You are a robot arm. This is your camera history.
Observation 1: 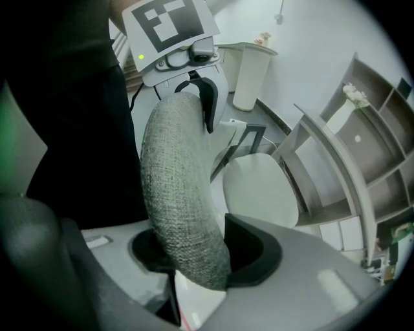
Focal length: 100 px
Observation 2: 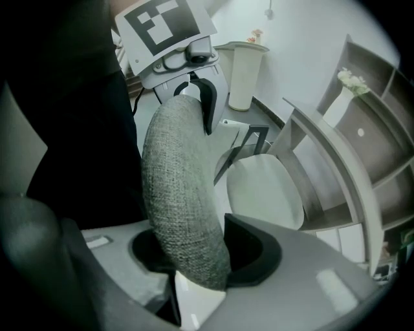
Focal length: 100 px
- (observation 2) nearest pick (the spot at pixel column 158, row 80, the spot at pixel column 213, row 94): the spot at pixel column 158, row 80
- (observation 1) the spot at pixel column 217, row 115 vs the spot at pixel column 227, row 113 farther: the spot at pixel column 227, row 113
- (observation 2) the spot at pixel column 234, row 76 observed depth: 84 cm
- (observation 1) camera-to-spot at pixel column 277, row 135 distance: 90 cm
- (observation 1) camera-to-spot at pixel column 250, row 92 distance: 92 cm
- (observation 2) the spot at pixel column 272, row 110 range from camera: 98 cm
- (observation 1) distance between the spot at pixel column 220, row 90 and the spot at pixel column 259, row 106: 153 cm
